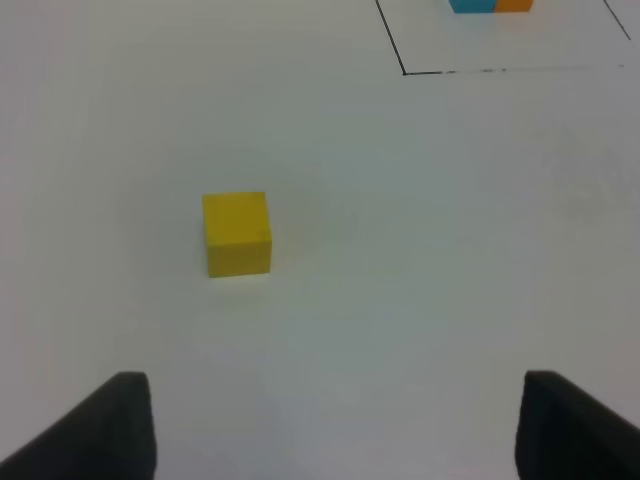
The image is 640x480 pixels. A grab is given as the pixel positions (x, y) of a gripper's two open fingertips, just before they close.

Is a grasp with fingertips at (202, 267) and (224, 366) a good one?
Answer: No

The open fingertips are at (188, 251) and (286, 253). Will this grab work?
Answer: Yes

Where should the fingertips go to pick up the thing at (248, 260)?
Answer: [[188, 249], [284, 242]]

